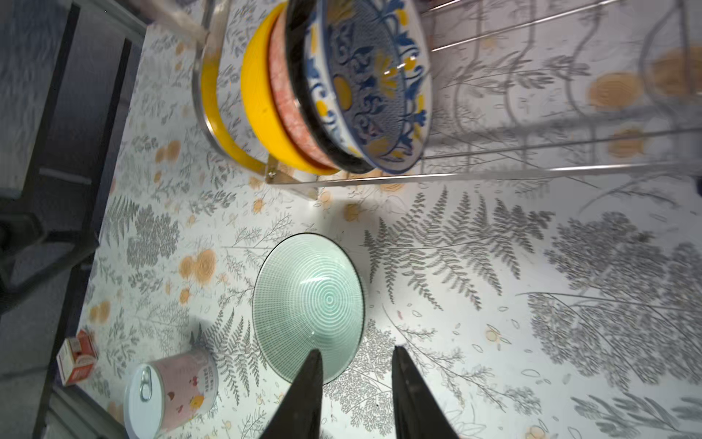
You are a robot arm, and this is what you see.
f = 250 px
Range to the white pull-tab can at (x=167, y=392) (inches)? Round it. 10 inches.
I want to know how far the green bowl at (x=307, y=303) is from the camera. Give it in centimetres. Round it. 26 centimetres.
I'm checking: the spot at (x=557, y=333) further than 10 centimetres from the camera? Yes.
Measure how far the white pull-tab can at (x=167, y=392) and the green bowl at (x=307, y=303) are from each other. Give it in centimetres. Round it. 17 centimetres.
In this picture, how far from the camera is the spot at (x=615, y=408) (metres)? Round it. 0.16 metres.
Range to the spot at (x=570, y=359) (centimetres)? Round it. 17 centimetres.
